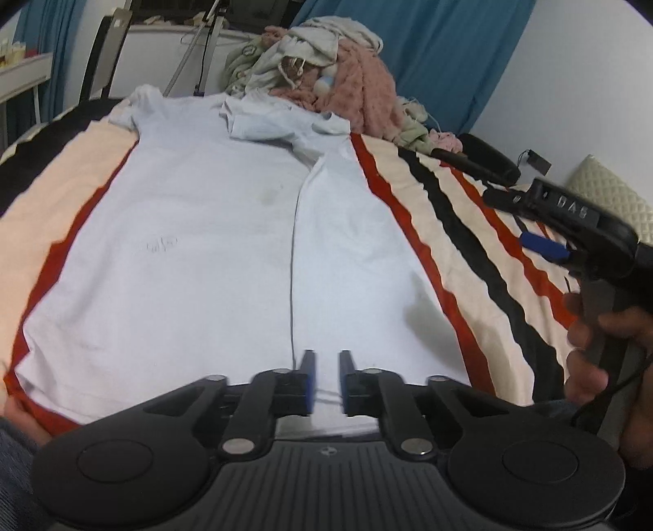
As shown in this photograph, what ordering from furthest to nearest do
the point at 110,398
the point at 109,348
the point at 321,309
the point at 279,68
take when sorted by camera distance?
the point at 279,68, the point at 321,309, the point at 109,348, the point at 110,398

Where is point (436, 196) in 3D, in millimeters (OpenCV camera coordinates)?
(254, -207, 662)

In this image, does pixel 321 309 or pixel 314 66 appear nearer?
pixel 321 309

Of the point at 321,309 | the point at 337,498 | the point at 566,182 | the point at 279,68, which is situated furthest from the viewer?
the point at 566,182

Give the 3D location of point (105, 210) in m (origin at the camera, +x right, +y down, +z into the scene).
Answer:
(-0.241, -0.081, 0.259)

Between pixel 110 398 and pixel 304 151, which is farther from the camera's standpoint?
pixel 304 151

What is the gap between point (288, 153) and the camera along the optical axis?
1.534 feet

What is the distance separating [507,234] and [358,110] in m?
0.77

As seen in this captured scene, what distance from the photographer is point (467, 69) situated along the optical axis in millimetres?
1491

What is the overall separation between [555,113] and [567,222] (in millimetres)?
1856

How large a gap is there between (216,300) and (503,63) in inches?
93.20

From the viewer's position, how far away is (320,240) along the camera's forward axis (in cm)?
33.5

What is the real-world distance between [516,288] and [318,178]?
16.27 inches

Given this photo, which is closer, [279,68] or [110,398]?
[110,398]

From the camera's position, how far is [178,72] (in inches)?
40.39

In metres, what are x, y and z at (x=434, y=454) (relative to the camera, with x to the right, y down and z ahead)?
(0.023, 0.037, 0.057)

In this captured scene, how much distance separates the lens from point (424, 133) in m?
1.32

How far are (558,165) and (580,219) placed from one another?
67.33 inches

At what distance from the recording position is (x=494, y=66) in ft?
4.82

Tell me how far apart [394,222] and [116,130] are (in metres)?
0.49

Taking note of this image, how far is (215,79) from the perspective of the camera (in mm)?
1240

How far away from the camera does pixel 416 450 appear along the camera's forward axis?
58 mm

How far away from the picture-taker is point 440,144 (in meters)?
1.46
